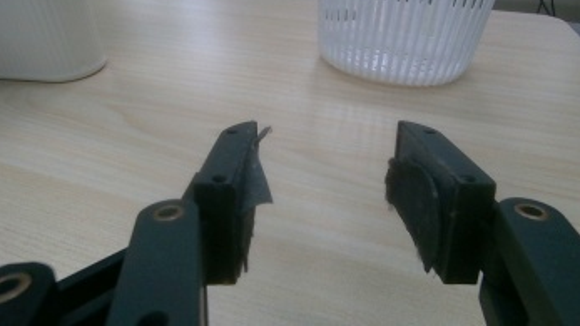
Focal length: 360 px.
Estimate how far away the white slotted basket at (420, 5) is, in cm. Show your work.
Real span ~ 12.0 cm
Edge pixels: (320, 5), (492, 5)
Span in the image = 492 - 320 = 172 px
Depth = focal length * real span / span in the image = 360 * 12.0 / 172 = 25.1 cm
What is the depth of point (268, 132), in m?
0.226
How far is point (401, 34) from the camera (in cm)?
25.0
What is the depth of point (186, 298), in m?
0.050
